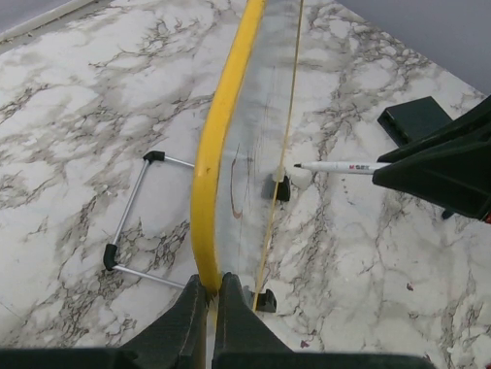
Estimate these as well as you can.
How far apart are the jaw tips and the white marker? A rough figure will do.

The distance from the fingertips to the white marker is 20 centimeters.

